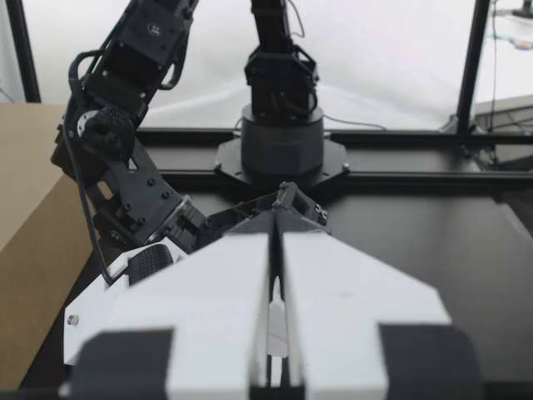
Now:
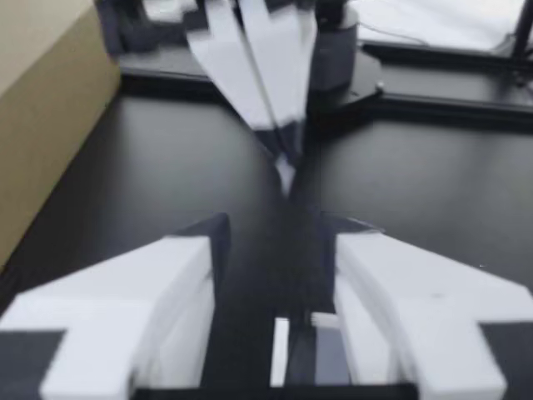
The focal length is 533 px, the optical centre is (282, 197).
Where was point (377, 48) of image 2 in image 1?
[342, 136]
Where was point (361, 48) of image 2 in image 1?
[328, 137]
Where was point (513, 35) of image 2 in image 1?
[456, 115]
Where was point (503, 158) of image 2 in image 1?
[456, 216]
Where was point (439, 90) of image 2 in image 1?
[398, 166]
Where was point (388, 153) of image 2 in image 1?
[359, 221]
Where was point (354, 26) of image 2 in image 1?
[320, 119]
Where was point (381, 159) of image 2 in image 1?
[354, 226]
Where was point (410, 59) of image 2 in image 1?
[372, 143]
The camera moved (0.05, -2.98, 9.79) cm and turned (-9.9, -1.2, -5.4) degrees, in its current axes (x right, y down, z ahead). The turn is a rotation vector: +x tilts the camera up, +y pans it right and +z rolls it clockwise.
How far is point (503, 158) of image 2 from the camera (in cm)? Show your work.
Match in image 1: (456, 216)
Lens distortion: small
With the camera's turn undone = (456, 216) rotated by (9.9, 1.2, 5.4) degrees = (471, 141)
Disparity in x = 471 - 503 = -32 px
Pixels from centre = 471 - 282 = 189 px
Depth = (focal length × move right - pixels from centre × move ahead) / disparity = (533 × 0.05 - 189 × 9.79) / (-32) = (26.65 - 1850.31) / (-32) = -1823.66 / (-32) = 57.0 cm
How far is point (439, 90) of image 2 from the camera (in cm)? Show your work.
Match in image 1: (398, 166)
Lens distortion: small
With the camera's turn undone = (398, 166) rotated by (9.9, 1.2, 5.4) degrees = (420, 84)
Disparity in x = 420 - 439 = -19 px
Pixels from centre = 420 - 282 = 138 px
Depth = (focal length × move right - pixels from centre × move ahead) / disparity = (533 × 0.05 - 138 × 9.79) / (-19) = (26.65 - 1351.02) / (-19) = -1324.37 / (-19) = 69.7 cm
